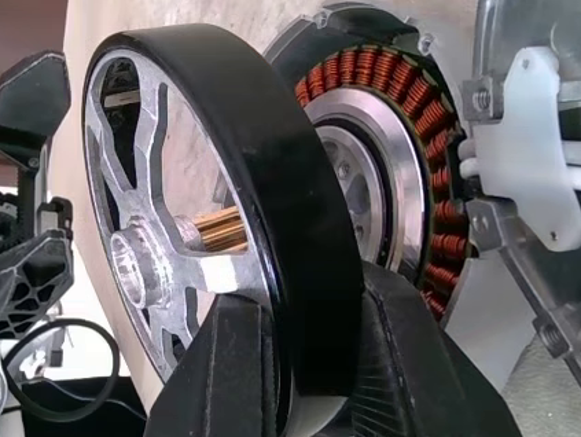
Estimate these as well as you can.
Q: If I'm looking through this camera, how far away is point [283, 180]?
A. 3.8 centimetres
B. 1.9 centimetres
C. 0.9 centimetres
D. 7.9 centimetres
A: D.
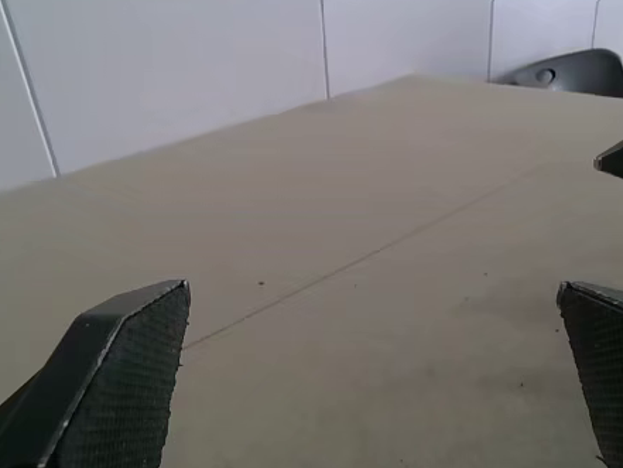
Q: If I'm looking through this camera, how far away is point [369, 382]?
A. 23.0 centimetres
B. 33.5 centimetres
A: A.
